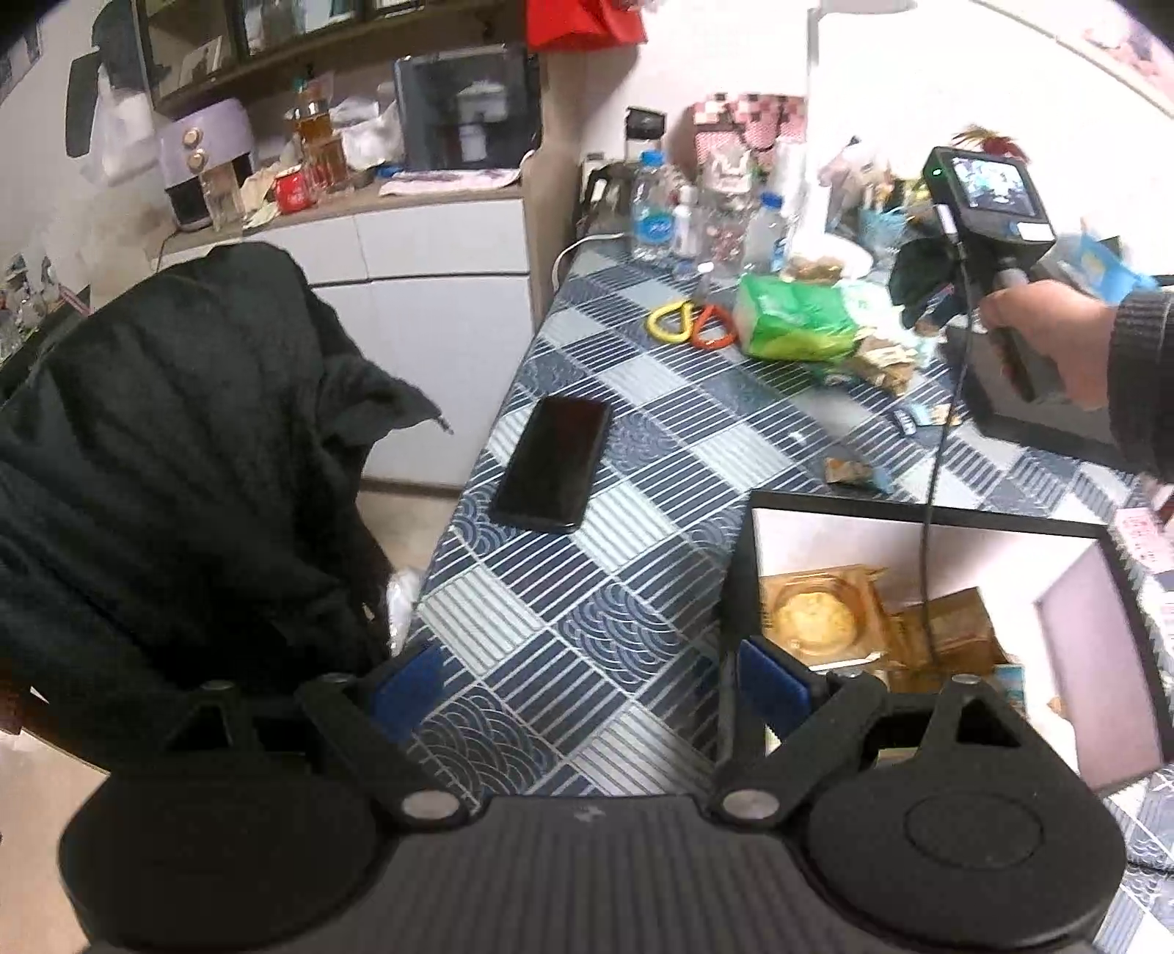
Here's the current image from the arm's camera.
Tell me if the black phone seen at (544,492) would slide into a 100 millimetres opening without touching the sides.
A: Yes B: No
A
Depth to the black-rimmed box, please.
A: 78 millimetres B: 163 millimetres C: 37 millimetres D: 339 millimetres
D
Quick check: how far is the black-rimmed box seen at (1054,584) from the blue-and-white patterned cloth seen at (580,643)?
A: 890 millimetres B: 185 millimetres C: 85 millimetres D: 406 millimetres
D
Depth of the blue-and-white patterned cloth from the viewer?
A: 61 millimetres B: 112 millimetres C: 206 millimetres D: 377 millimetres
D
